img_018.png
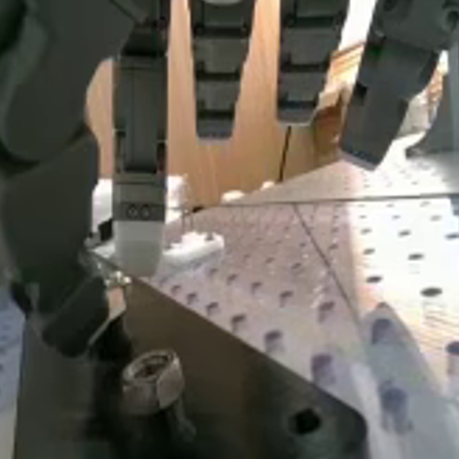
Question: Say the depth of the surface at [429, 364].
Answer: 9.9 cm

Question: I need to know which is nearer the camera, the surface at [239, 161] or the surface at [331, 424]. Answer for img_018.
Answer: the surface at [331, 424]

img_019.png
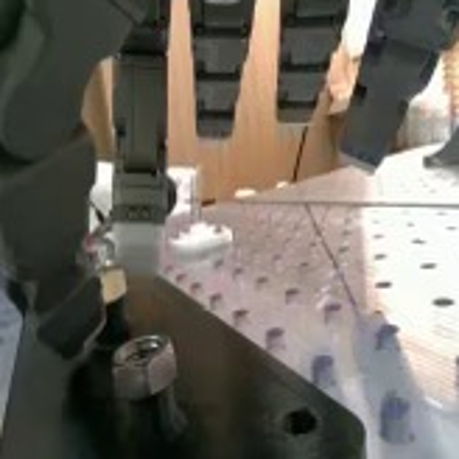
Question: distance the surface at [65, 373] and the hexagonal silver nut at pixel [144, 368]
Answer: 5.3 cm

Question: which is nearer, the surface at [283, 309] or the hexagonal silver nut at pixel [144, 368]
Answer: the hexagonal silver nut at pixel [144, 368]

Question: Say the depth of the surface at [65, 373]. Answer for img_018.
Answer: 12.9 cm

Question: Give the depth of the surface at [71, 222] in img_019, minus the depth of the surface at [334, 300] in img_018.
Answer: -6.9 cm

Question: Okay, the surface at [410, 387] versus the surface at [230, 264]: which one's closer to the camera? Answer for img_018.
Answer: the surface at [410, 387]

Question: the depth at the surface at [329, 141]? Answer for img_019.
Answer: 340.4 cm

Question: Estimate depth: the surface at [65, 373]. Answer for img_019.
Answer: 11.2 cm

